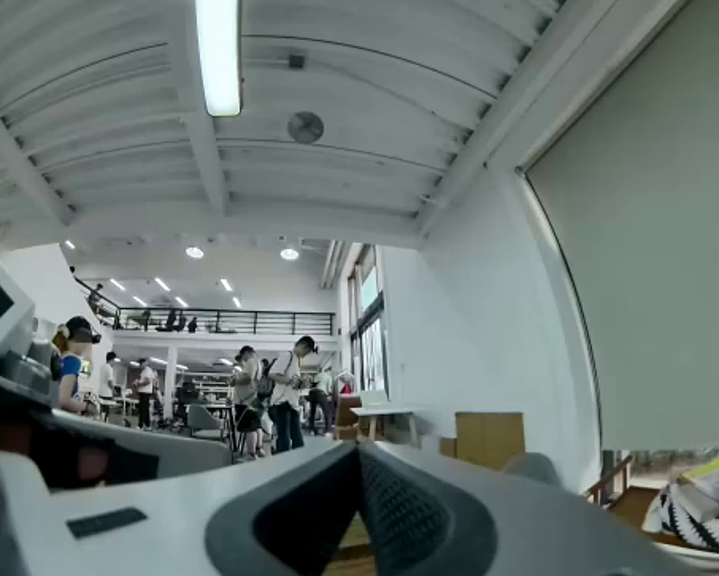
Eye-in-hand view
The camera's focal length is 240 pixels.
What's the distance from my viewpoint to the surface at (403,211)?
Answer: Close to 2.38 meters.
Estimate how far from the lens the surface at (199,191) is.
Answer: 1.84 meters from the camera.
Need to know the nearer one: the surface at (327,221) or the surface at (224,345).
Answer: Closer: the surface at (327,221)
How far does the surface at (522,372) sit from the surface at (197,140)?
Answer: It comes to 2.40 meters.
how much behind the surface at (522,372) is the surface at (429,405)
Answer: About 0.88 meters.
From the camera, how far is the surface at (197,140)?
Answer: That's 1.26 meters.
Roughly how far is the surface at (199,191) from the surface at (429,405) in the actual scene?
Answer: Close to 2.86 meters.
how far between the surface at (224,345) and the surface at (403,211)
Answer: That's roughly 4.09 meters.
